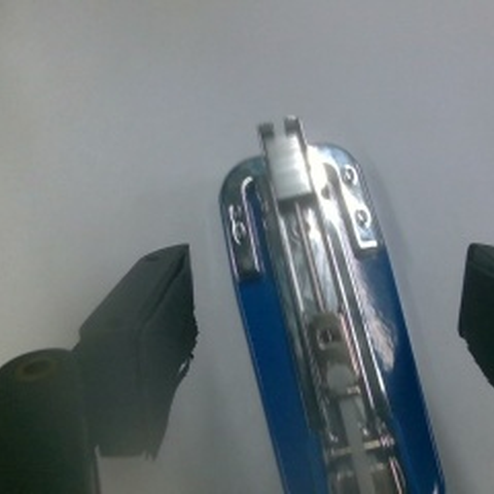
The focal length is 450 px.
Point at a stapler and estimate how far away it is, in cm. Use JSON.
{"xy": [315, 309], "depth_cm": 13.6}
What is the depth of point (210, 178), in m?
0.19
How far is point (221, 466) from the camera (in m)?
0.15
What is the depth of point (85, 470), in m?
0.05
